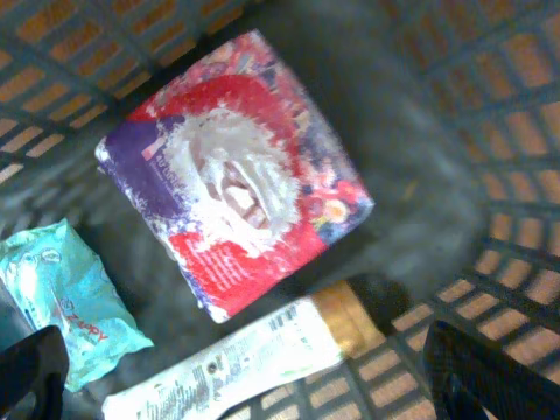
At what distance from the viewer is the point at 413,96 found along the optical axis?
26.1 cm

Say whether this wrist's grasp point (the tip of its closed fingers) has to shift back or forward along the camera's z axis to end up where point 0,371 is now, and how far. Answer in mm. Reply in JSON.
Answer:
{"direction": "back", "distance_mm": 28}

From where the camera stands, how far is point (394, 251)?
0.280 m

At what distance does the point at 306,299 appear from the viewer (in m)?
0.260

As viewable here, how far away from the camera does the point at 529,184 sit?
0.225 m

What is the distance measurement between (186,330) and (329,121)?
0.615 ft

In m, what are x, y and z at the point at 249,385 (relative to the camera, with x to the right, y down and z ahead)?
(-0.021, 0.117, 0.250)

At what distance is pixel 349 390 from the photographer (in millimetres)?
238

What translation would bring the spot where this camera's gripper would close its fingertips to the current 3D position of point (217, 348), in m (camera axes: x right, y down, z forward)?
(-0.037, 0.066, 0.176)

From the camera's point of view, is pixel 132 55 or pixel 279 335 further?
pixel 279 335

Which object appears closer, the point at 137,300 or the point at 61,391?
the point at 61,391

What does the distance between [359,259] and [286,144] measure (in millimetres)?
112

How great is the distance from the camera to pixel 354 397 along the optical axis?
234 mm

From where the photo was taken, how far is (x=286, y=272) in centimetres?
23.0

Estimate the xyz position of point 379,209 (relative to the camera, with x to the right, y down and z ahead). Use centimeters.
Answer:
(7.1, 0.0, 27.7)

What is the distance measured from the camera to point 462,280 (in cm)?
26.8

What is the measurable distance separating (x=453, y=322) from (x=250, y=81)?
191 mm

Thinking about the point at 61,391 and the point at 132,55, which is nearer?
the point at 61,391

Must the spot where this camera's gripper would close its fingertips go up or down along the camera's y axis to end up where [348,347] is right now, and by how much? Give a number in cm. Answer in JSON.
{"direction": "down", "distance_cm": 5.4}

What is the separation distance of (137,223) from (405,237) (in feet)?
0.646

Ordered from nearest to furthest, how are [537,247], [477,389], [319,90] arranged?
[477,389] < [537,247] < [319,90]

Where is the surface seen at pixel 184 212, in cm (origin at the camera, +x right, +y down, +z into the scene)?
(-5.4, 0.2, 21.3)

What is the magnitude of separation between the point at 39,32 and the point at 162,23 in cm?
6.5

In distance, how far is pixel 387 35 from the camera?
25.2 cm

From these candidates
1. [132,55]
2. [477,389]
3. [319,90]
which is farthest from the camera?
[319,90]

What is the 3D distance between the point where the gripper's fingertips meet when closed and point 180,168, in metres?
0.138

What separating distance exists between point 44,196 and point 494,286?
0.314m
